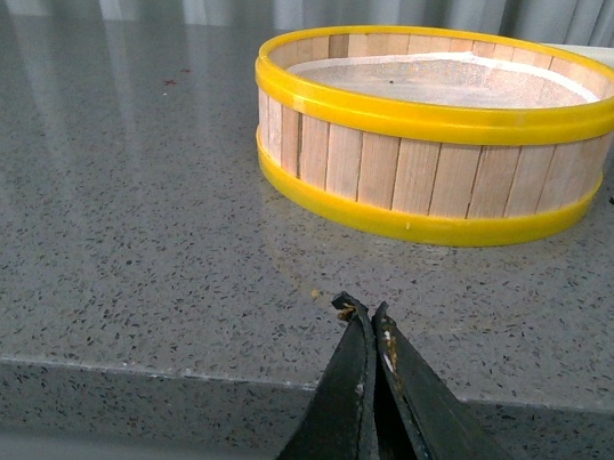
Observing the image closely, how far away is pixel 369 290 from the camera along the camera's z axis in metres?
0.194

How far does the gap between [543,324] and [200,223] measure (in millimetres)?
166

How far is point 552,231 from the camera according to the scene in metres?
0.231

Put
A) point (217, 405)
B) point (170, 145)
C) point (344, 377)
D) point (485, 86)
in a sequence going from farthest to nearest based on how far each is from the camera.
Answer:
point (485, 86) → point (170, 145) → point (217, 405) → point (344, 377)

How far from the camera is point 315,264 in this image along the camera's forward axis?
209 mm

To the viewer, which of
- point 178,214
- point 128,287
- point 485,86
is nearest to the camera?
point 128,287

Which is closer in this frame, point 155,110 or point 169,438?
point 169,438

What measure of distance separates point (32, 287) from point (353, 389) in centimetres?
16.9

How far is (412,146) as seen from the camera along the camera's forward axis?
20.0cm

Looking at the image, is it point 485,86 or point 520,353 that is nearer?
point 520,353

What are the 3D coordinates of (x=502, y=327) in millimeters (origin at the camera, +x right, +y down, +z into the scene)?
(77, 38, 177)

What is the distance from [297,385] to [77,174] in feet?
0.673

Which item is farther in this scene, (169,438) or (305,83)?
(305,83)

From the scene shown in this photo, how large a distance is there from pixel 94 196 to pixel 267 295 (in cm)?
13.0

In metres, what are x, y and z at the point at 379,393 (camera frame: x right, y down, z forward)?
(0.013, 0.030, 0.083)

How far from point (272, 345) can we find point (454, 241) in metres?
0.106

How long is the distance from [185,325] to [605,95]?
0.877 feet

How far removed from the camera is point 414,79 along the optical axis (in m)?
0.373

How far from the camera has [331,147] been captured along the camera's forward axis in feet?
0.724

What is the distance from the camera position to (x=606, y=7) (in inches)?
25.79

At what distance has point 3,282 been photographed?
19.3 centimetres

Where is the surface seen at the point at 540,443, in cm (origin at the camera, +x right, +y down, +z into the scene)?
(8.2, 7.5, 15.5)

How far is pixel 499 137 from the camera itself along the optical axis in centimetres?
19.1
